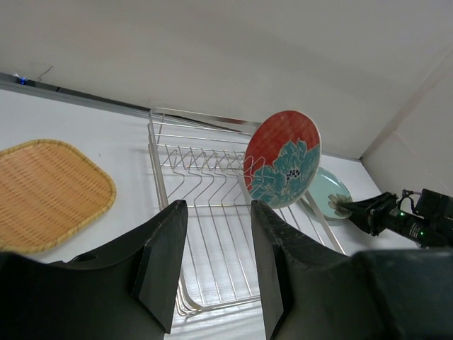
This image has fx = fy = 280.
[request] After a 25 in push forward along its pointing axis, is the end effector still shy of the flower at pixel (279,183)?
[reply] No.
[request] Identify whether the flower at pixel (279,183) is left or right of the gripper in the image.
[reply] Right.
